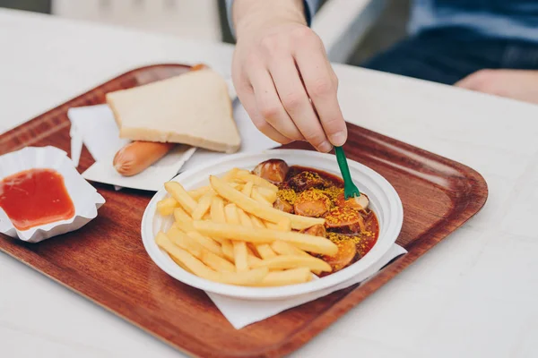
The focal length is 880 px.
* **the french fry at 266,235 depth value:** 68.6 centimeters
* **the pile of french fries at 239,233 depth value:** 68.2 centimeters
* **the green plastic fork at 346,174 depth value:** 77.7 centimeters
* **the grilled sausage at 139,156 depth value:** 85.2 centimeters
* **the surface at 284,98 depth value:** 75.4 centimeters
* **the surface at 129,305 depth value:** 68.4 centimeters
